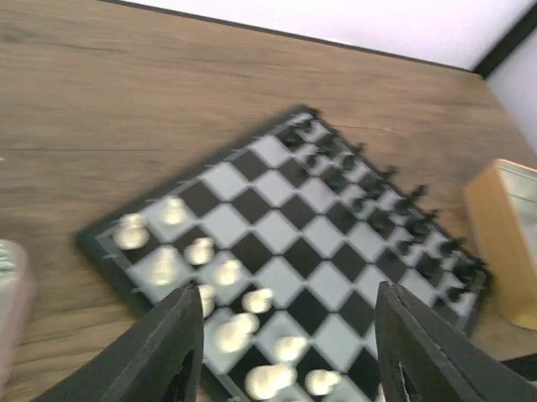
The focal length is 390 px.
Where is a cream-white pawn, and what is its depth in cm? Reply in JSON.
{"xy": [256, 301], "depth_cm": 28.5}
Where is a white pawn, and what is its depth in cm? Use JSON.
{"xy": [130, 236], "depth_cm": 27.5}
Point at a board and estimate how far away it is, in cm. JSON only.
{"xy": [276, 213], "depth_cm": 34.6}
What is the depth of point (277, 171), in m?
0.377
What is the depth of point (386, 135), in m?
0.509
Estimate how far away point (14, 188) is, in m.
0.290
